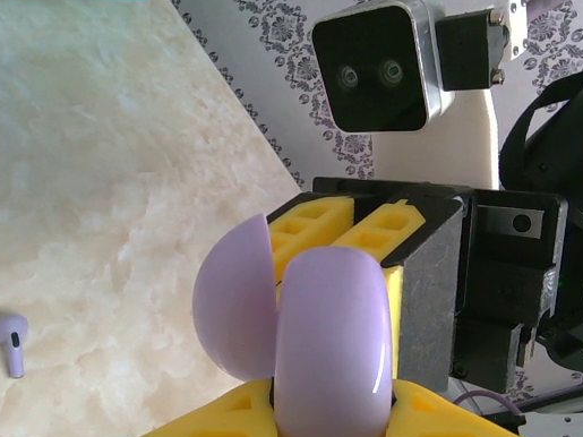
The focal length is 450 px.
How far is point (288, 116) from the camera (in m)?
0.635
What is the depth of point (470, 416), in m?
0.078
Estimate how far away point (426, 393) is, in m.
0.087
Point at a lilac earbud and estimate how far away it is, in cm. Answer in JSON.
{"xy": [9, 327], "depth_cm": 22.7}
